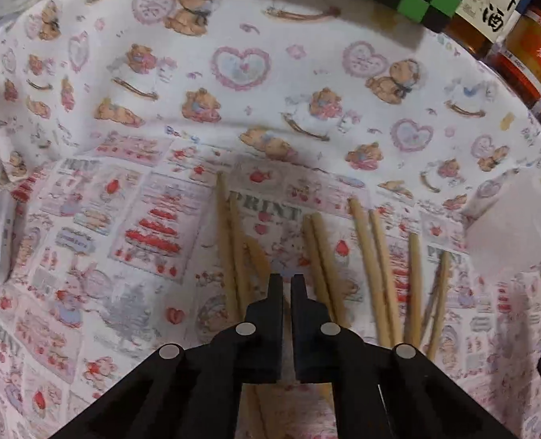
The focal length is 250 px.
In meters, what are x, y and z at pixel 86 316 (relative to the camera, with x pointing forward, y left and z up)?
(0.106, 0.110, -0.057)

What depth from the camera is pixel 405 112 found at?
13.9cm

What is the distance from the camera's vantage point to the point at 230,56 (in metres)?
0.121

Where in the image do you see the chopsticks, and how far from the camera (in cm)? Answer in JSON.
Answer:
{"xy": [368, 255], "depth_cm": 16.6}

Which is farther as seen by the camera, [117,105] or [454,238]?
[454,238]

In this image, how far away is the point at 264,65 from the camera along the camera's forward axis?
0.411 feet

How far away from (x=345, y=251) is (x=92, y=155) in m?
0.223

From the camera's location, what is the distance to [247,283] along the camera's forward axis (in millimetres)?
140

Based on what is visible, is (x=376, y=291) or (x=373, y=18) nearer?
(x=373, y=18)

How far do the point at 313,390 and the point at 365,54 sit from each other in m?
0.195

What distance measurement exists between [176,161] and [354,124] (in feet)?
0.446

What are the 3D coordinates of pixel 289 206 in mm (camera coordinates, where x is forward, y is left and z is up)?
(177, -14, 10)

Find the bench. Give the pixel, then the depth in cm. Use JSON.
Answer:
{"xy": [97, 271], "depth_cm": 12.2}

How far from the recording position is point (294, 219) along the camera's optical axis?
171 millimetres

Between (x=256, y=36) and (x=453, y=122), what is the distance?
149 millimetres

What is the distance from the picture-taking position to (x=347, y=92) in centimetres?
13.5

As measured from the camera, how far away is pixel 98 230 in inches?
5.35

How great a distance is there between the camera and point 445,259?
7.16 inches

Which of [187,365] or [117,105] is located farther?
[117,105]
